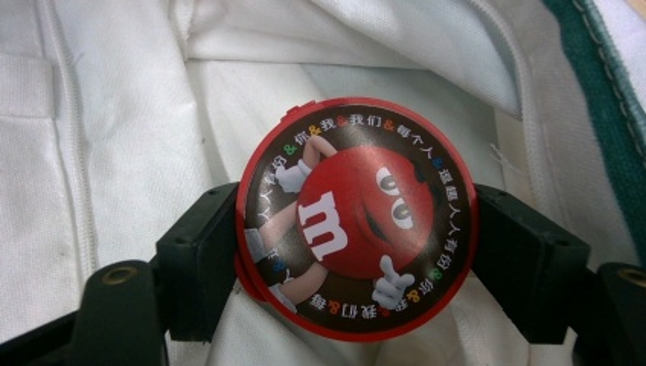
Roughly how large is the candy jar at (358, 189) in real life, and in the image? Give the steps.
Real size ≈ 6.1 cm
Edges: (358, 98), (358, 340)
Size in pixels = 340 − 98 = 242 px
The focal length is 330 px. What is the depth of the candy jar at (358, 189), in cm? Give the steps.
Depth = focal length × real size ÷ size in pixels = 330 × 6.1 ÷ 242 = 8.3 cm
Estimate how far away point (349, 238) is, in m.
0.082
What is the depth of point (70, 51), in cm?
14.1
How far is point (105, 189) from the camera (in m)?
0.135
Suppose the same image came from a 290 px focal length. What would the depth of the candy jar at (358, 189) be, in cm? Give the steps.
Depth = focal length × real size ÷ size in pixels = 290 × 6.1 ÷ 242 = 7.3 cm
